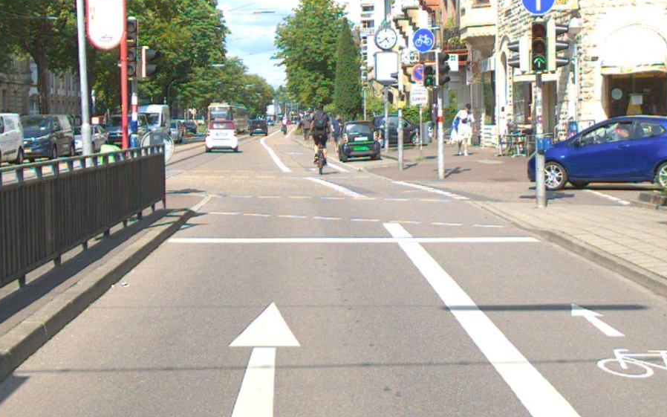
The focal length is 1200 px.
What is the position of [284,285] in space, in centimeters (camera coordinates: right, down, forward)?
(-44, 66, 1095)

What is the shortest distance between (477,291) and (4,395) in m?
5.27

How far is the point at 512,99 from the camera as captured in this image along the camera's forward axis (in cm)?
4406

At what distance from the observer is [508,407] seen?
640 cm

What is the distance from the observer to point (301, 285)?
1093 centimetres

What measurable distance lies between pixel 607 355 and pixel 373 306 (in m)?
2.38

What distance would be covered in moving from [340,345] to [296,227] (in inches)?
349

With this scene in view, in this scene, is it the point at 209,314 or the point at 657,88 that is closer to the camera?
the point at 209,314

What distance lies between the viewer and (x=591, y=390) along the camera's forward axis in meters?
6.90

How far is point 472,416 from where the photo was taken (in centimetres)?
627

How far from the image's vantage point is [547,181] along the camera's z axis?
2506 cm

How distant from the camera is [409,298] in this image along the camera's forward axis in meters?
10.3

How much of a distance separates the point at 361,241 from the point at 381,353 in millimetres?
7295

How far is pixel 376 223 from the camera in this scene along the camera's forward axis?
17.6m

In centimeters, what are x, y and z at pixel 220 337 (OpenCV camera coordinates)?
(-78, 85, 835)

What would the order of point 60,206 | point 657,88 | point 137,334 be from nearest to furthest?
point 137,334, point 60,206, point 657,88

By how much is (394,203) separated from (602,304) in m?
11.9

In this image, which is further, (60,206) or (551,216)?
(551,216)

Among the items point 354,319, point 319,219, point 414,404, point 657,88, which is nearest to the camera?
point 414,404

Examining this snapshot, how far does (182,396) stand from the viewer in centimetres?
659

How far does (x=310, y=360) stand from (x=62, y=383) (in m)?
1.55

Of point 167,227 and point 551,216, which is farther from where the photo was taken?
point 551,216

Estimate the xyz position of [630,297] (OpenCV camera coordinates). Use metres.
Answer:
(2.56, 0.73, 10.44)
